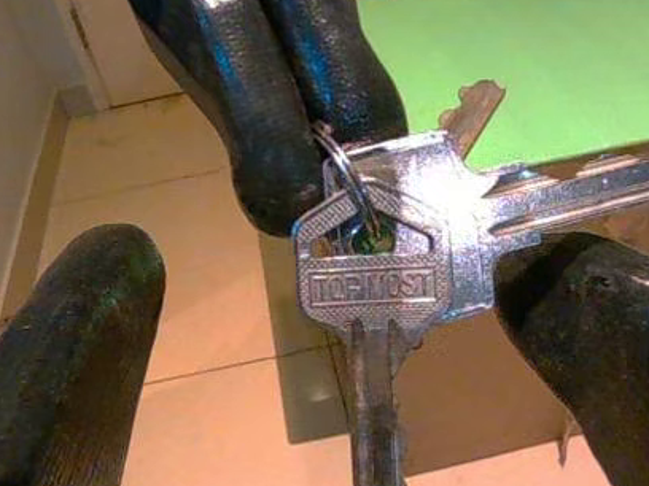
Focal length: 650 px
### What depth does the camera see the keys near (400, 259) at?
9.3 centimeters.

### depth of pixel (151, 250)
9.3 centimeters.

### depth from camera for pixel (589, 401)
8.5 centimeters.

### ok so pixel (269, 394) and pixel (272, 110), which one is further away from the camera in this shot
Pixel (269, 394).

